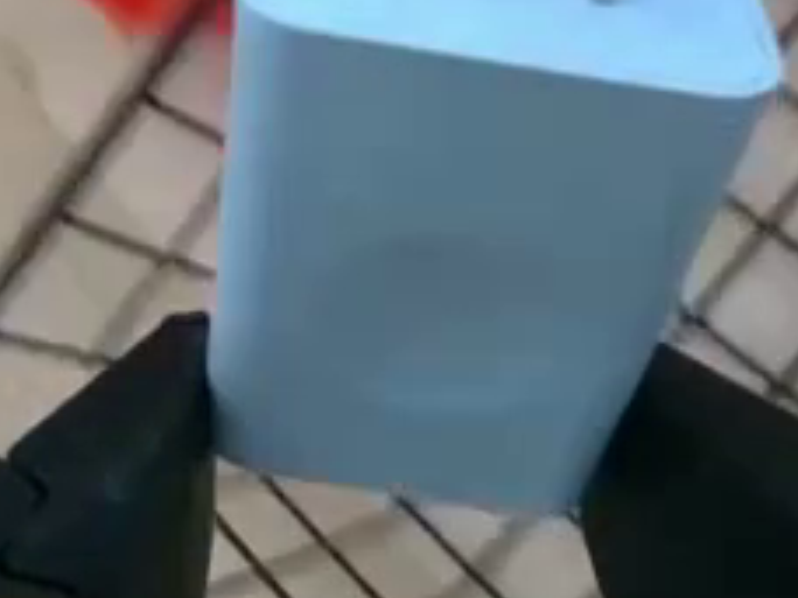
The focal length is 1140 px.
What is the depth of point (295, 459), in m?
0.09
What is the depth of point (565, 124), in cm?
6.5
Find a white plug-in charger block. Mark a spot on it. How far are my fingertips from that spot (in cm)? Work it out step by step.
Where the fingertips would meet: pixel (388, 364), depth ≈ 10.9 cm
White plug-in charger block: pixel (491, 215), depth ≈ 7.1 cm
Ahead = object depth − fingertip depth = 7.1 − 10.9 = -3.8 cm
Right of the fingertips ≈ 0.3 cm
Down from the fingertips ≈ -1.6 cm
Total distance = √(ahead² + right² + down²) = √((-3.8)² + 0.3² + (-1.6)²) = 4.1 cm
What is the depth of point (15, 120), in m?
0.39
